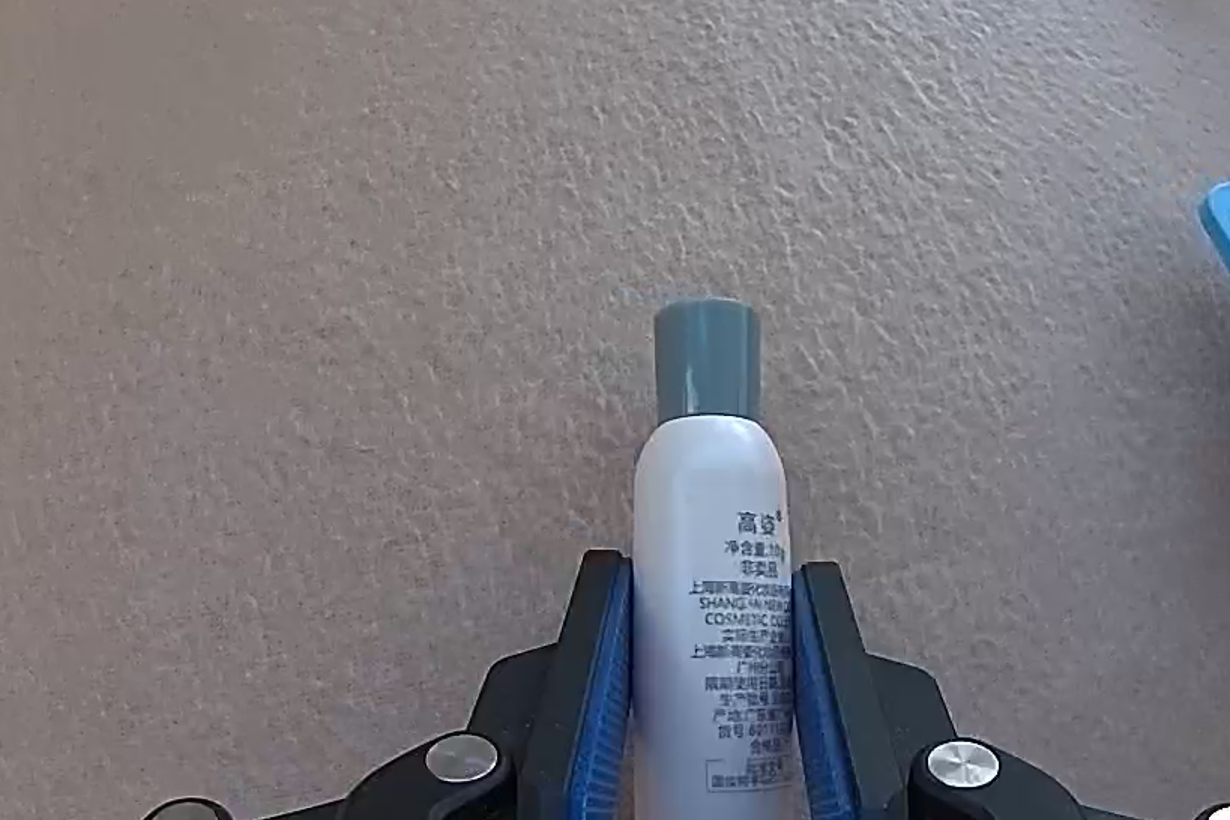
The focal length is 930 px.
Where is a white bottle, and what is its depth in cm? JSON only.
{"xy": [709, 497], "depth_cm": 11.3}
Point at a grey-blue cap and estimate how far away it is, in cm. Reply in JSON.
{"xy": [709, 341], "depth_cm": 12.4}
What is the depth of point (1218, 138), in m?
0.21
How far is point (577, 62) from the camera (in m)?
0.17
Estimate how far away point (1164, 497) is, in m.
0.16
